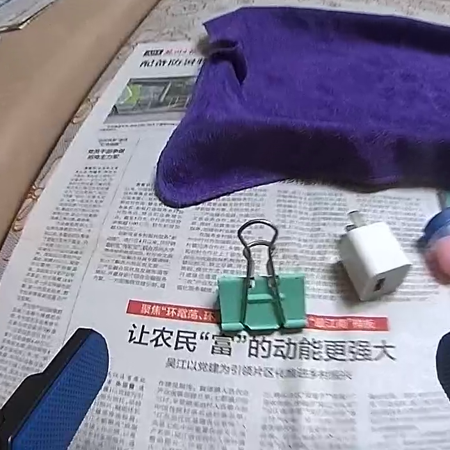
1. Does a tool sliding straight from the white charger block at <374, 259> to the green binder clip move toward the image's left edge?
yes
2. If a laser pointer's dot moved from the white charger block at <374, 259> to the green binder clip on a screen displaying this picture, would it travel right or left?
left
